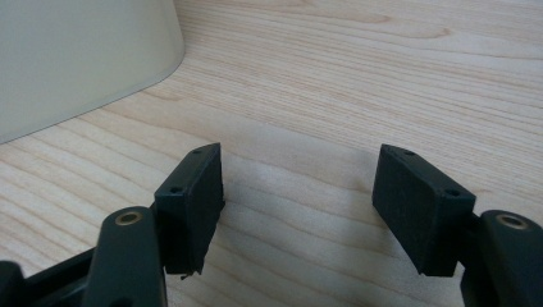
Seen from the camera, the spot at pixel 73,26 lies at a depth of 10.1 centimetres.
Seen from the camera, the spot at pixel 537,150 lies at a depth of 11.8 centimetres.
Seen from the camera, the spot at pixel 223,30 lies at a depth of 16.1 centimetres.
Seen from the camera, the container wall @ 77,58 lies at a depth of 11.1 centimetres.
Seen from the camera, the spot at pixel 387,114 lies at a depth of 12.8 centimetres.
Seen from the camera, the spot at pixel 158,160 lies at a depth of 11.8 centimetres.
